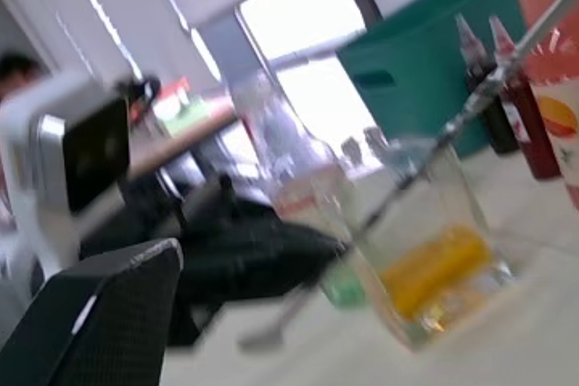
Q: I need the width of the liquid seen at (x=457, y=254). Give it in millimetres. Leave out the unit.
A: 34
